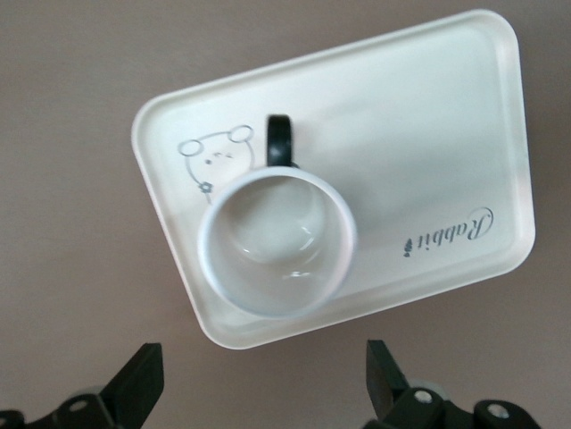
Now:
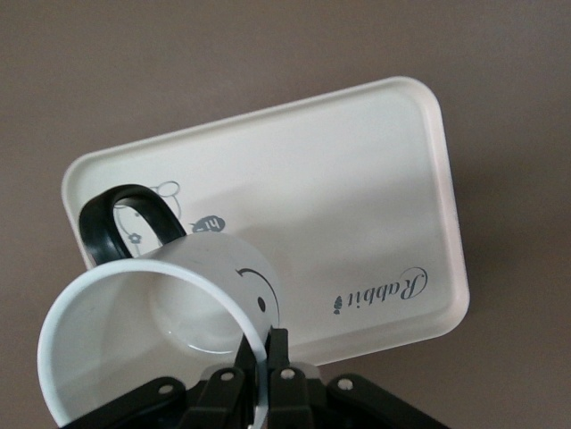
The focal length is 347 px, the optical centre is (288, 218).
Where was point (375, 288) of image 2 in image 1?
[443, 229]
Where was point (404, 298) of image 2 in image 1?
[471, 238]
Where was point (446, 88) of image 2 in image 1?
[522, 23]
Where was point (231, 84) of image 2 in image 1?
[306, 20]
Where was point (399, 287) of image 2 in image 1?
[466, 228]
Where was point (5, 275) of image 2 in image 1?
[71, 230]
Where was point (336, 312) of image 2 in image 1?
[406, 255]
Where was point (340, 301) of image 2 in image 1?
[410, 244]
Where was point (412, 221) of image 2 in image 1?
[482, 161]
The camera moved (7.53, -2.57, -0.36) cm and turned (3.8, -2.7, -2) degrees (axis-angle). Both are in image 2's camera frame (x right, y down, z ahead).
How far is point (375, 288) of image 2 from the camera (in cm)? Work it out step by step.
Same point in image 1: (443, 229)
Lens distortion: small
Without the rotation = (443, 229) rotated by (-3.8, 2.7, 2) degrees = (463, 258)
Parallax in x = 463 − 375 = 88 px
Pixels from centre = 463 − 288 = 175 px
Depth = (focal length × move right − pixels from centre × move ahead) / parallax = (347 × 7.53 − 175 × (-0.36)) / 88 = (2612.91 − (-63)) / 88 = 2675.91 / 88 = 30.4 cm
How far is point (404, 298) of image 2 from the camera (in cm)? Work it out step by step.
Same point in image 1: (471, 238)
Lens distortion: small
Without the rotation = (471, 238) rotated by (-3.8, 2.7, 2) degrees = (493, 269)
Parallax in x = 493 − 404 = 89 px
Pixels from centre = 493 − 288 = 205 px
Depth = (focal length × move right − pixels from centre × move ahead) / parallax = (347 × 7.53 − 205 × (-0.36)) / 89 = (2612.91 − (-73.8)) / 89 = 2686.71 / 89 = 30.2 cm
